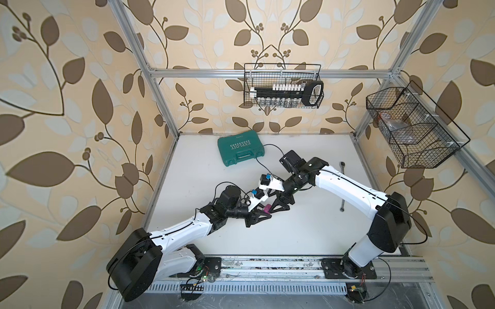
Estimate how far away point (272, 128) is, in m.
1.242
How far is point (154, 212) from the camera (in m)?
0.912
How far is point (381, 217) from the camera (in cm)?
42.4
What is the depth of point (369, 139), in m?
1.158
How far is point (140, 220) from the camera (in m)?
0.919
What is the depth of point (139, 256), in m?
0.469
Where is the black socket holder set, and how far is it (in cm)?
(278, 95), 86.9 cm
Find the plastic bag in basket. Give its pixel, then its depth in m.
(401, 132), 0.711 m
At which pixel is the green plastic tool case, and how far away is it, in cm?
(238, 147), 109.6 cm
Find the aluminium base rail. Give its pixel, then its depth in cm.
(413, 276), 73.6 cm
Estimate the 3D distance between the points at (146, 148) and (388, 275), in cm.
116.8
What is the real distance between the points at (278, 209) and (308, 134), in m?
0.701
